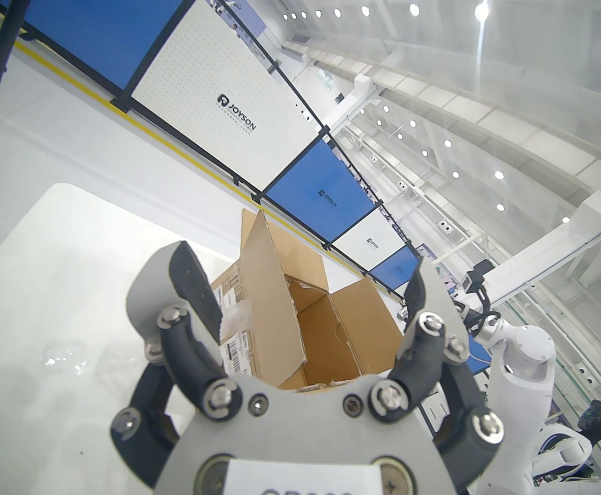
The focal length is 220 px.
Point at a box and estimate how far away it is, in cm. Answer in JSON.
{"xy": [291, 332], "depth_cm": 24.1}
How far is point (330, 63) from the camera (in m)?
7.760
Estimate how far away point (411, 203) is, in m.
7.727
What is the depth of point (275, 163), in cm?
256.0
